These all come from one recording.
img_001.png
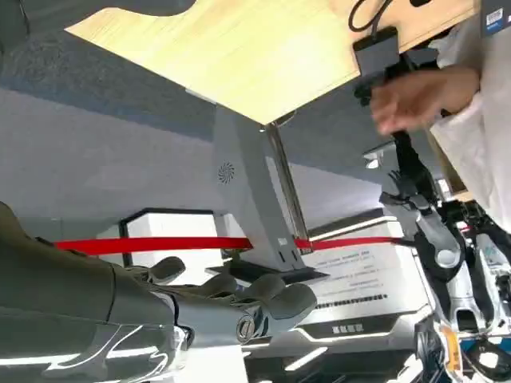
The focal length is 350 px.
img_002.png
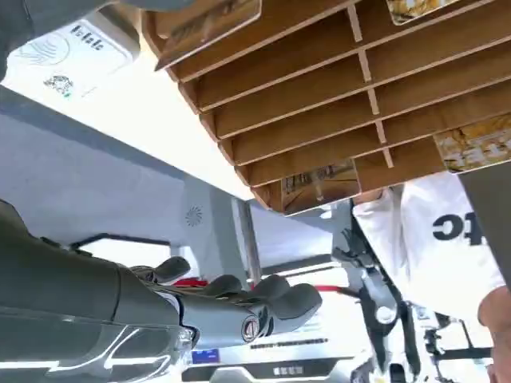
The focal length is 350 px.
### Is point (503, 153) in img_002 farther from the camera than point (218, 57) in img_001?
no

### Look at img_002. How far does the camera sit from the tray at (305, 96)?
0.22 m

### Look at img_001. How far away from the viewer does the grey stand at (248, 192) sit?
1.45 m

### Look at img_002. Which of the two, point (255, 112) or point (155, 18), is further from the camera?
point (255, 112)

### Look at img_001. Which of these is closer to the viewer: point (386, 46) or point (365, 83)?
point (386, 46)

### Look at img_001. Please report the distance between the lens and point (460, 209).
1.90 m

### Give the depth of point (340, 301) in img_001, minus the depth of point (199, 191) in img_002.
6.25 m

